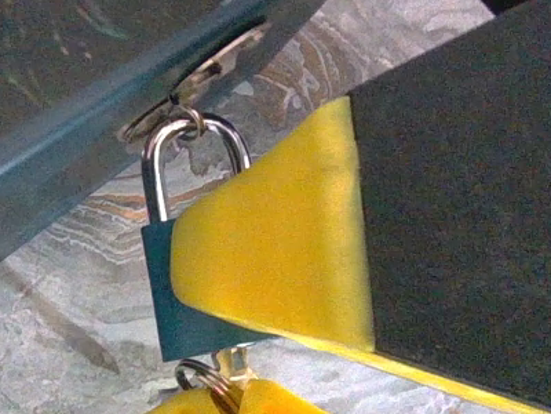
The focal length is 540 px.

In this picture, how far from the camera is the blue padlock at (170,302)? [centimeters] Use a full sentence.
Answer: The range from the camera to the blue padlock at (170,302) is 9.5 cm.
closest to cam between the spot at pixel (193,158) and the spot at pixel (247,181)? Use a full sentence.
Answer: In this photo, of the spot at pixel (193,158) and the spot at pixel (247,181), the one closer to the camera is the spot at pixel (247,181).
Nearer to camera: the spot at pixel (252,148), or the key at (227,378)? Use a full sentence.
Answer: Checking the spot at pixel (252,148) against the key at (227,378), the one with less depth is the key at (227,378).
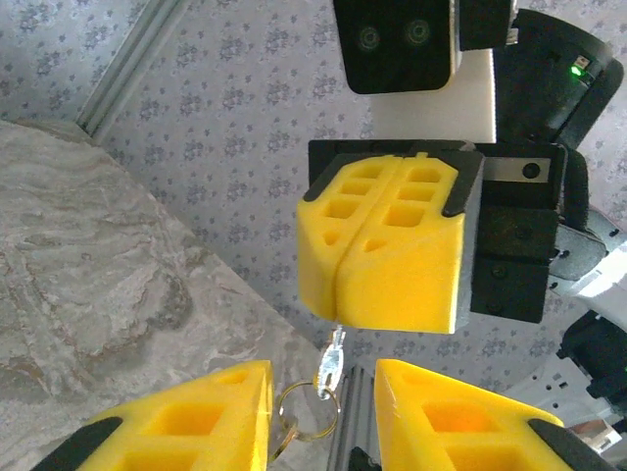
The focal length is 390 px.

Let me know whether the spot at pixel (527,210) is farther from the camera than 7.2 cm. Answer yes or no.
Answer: yes
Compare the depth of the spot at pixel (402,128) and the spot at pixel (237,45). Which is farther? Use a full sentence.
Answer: Seen from the camera, of the spot at pixel (402,128) and the spot at pixel (237,45) the further one is the spot at pixel (237,45).
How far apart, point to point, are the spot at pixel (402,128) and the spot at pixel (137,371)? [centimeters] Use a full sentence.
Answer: The distance separating the spot at pixel (402,128) and the spot at pixel (137,371) is roughly 41.7 cm.
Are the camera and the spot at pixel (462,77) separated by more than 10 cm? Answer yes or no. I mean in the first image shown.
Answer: no
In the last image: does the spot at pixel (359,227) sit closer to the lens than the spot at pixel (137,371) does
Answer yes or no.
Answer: yes
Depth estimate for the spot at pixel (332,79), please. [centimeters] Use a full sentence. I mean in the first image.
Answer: The estimated depth of the spot at pixel (332,79) from the camera is 19.4 cm.
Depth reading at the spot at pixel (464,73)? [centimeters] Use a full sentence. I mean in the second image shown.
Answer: The range from the camera to the spot at pixel (464,73) is 14.3 cm.
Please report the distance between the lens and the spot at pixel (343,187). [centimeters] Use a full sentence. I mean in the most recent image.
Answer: The depth at the spot at pixel (343,187) is 12.5 cm.
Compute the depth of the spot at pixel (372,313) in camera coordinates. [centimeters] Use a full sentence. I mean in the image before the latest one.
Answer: Seen from the camera, the spot at pixel (372,313) lies at a depth of 6.5 cm.
